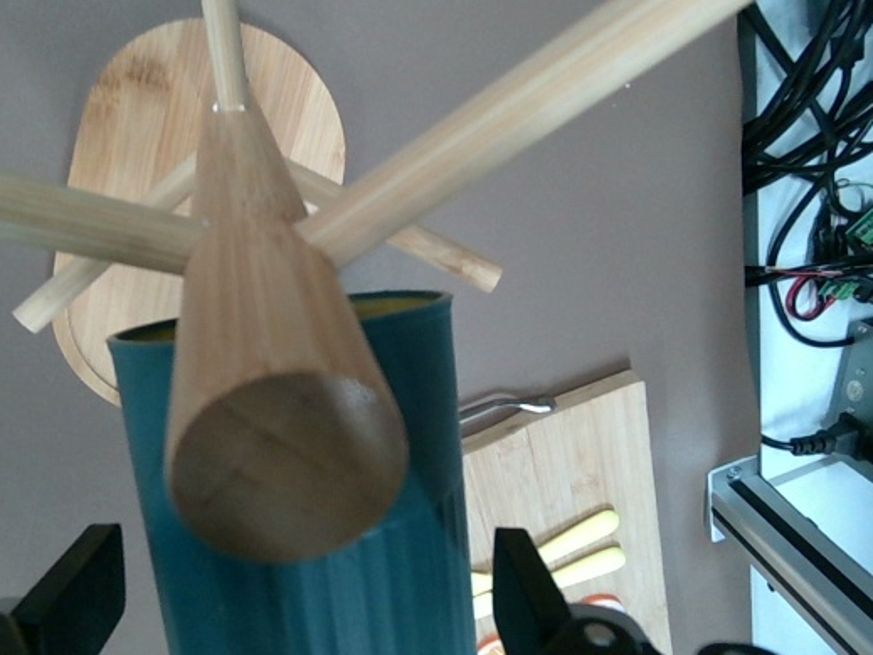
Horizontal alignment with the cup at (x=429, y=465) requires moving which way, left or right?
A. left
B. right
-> B. right
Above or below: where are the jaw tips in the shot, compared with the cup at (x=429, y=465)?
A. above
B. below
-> B. below
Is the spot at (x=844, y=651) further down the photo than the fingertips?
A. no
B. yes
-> B. yes
